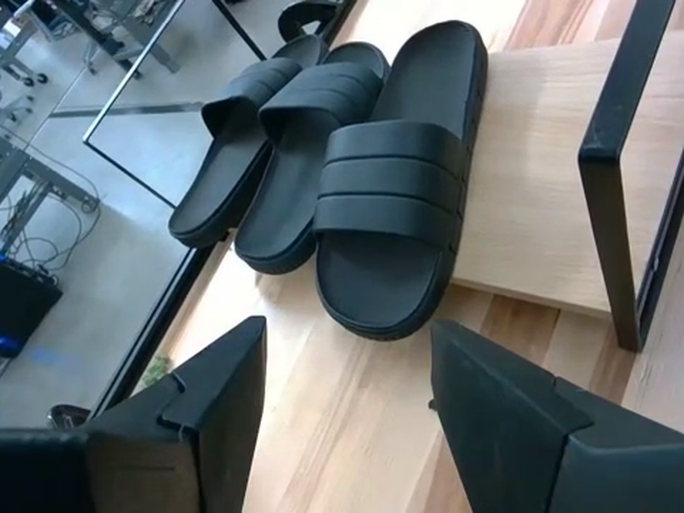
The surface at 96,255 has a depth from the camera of 2.607 m.
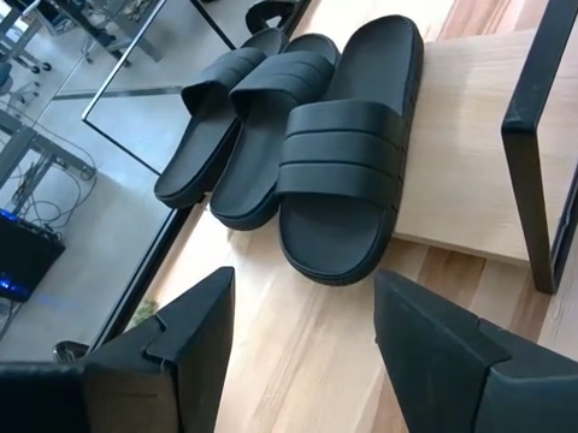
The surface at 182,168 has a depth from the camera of 0.452 m.
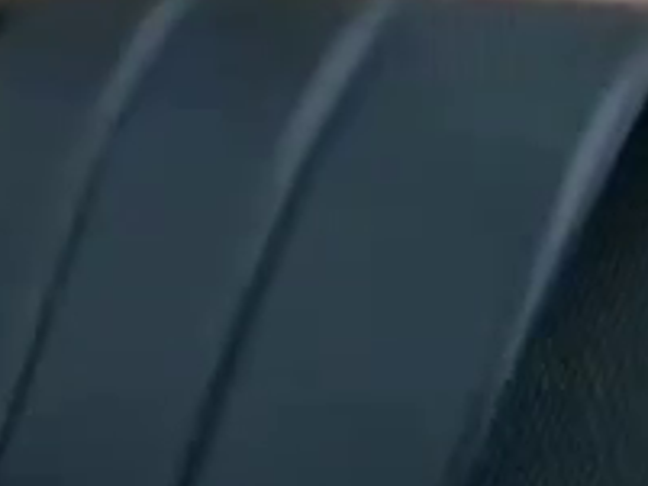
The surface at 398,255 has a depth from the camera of 0.090 m.
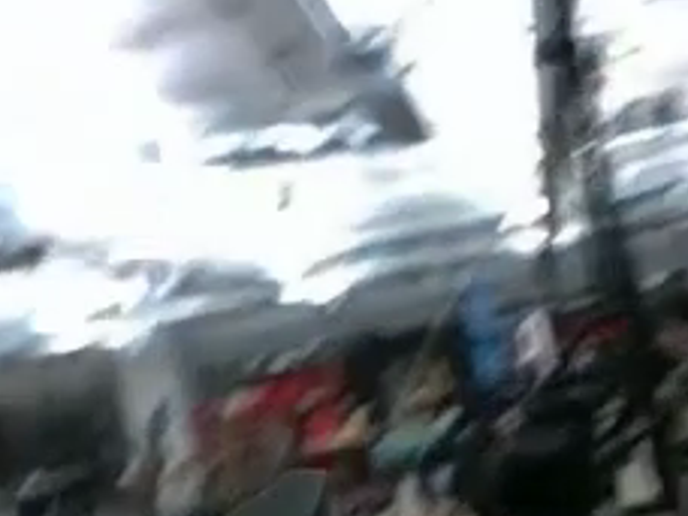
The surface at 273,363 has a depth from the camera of 5.310 m.
